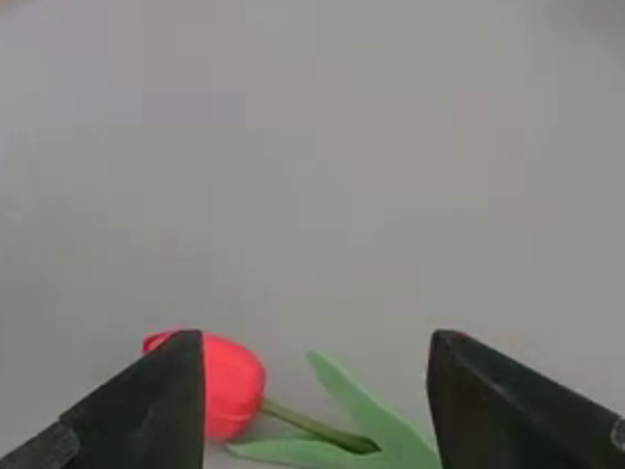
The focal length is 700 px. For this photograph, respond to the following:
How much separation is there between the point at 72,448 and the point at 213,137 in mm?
322

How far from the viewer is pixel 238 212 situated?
0.343 meters

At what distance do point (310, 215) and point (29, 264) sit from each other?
13.5 cm

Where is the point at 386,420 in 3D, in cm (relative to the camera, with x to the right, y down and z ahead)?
(2.5, 6.5, 24.6)

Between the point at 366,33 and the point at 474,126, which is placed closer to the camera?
the point at 474,126

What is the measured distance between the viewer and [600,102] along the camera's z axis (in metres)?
0.447

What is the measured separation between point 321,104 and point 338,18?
0.099 meters

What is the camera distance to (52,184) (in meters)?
0.338

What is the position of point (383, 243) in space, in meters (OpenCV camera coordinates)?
(0.033, 0.004, 0.342)

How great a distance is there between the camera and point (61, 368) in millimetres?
271

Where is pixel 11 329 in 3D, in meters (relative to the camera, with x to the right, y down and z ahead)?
(-0.125, 0.039, 0.280)

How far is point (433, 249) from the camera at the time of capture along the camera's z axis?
343 millimetres

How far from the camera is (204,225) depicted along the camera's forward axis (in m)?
0.334

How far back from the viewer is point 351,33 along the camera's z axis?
46.6 centimetres

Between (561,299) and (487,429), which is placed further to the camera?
(561,299)

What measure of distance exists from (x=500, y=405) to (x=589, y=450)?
0.014 m

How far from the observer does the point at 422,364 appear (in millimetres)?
298

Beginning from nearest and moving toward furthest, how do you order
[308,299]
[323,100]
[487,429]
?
[487,429] < [308,299] < [323,100]

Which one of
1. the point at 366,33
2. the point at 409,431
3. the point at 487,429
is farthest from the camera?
the point at 366,33

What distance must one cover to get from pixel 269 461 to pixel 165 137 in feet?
0.621

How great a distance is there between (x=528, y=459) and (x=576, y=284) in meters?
0.283

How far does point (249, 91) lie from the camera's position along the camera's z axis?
1.342 feet

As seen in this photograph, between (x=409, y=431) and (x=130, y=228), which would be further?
(x=130, y=228)
